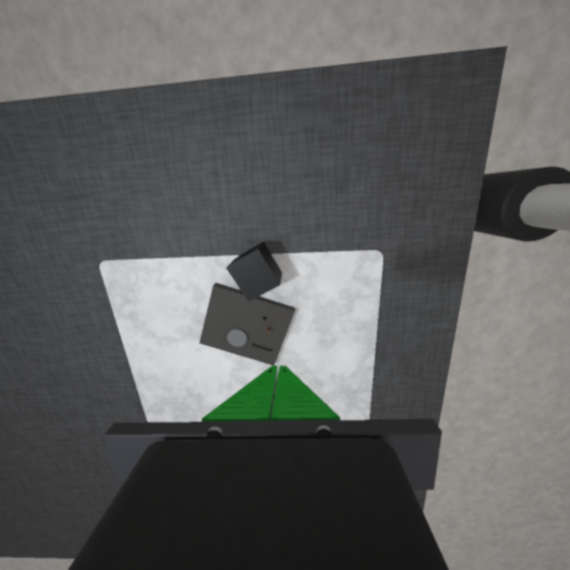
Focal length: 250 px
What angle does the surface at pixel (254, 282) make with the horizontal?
Around 0 deg.
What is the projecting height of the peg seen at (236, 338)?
Around 0.6 cm.
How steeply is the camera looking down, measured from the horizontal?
Around 70 deg.
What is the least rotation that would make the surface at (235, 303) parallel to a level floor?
Around 0 deg.
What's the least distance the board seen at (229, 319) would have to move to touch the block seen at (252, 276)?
Around 1.1 cm.
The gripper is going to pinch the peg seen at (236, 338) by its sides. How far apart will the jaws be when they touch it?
Around 3.1 cm.
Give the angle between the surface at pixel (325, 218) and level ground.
Around 0 deg.
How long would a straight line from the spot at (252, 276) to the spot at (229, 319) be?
Around 10.5 cm.
